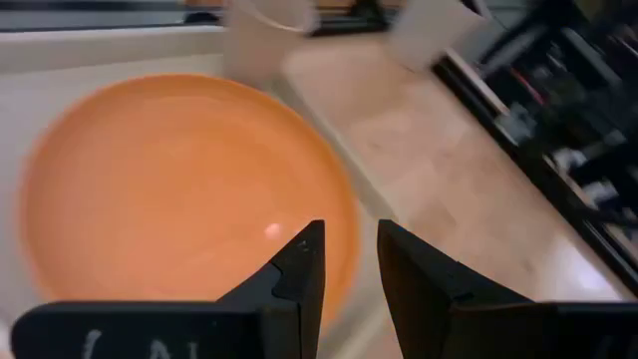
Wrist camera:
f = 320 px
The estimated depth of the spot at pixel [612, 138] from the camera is twenty-one inches.
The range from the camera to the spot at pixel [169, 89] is twelve inches.
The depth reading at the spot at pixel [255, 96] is thirteen inches.
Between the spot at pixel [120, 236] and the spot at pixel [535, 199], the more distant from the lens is the spot at pixel [535, 199].
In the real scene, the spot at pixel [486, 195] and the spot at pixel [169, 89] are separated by nineteen inches, point to point.
